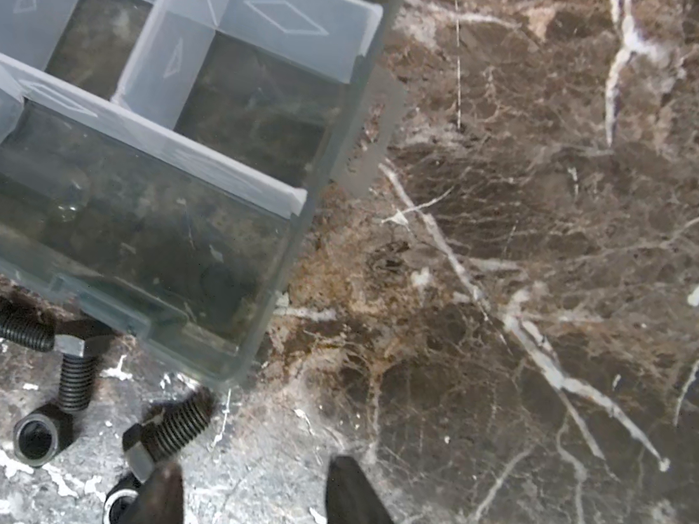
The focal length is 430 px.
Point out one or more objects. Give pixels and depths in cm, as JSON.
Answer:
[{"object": "black screw", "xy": [169, 434], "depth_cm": 16.7}]

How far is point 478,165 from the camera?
20.8 centimetres

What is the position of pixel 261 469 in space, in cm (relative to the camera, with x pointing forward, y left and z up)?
(18.6, 3.9, -8.4)

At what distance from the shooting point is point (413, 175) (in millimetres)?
204

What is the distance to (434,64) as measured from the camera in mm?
209

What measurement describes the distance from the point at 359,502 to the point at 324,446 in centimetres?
11.3

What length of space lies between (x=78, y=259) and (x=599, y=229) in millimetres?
232

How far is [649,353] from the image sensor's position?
21.2 cm

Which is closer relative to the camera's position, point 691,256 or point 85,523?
point 85,523

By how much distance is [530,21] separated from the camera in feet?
0.709

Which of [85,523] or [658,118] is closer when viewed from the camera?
[85,523]

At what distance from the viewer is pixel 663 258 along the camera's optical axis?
21.5cm

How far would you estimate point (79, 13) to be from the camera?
185 mm

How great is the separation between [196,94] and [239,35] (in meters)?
0.032

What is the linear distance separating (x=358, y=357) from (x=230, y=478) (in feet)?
0.241

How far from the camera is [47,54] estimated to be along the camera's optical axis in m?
0.177

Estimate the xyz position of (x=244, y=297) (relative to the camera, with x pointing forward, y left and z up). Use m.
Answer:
(0.187, 0.048, -0.015)
